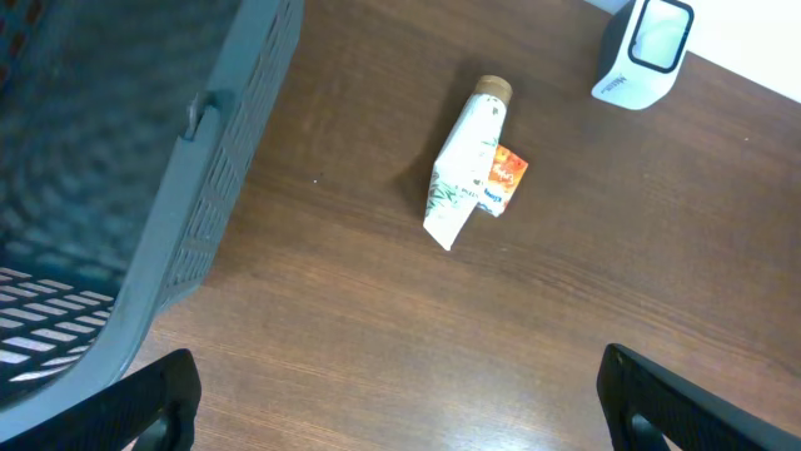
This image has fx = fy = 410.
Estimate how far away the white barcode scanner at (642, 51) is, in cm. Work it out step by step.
Physical span ≈ 10.2 cm
Endpoints: (602, 42), (681, 61)
Apparent span = √((681 - 602)² + (61 - 42)²) = 81 px
Distance from the camera = focal length × physical span / apparent span = 410 × 10.2 / 81 = 51.6 cm
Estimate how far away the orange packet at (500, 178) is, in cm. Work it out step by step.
Physical span ≈ 8.1 cm
Endpoints: (485, 210), (514, 152)
Apparent span = √((514 - 485)² + (210 - 152)²) = 65 px
Distance from the camera = focal length × physical span / apparent span = 410 × 8.1 / 65 = 51.1 cm
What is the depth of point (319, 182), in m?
0.479
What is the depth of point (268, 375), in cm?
44.2
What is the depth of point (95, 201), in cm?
42.2
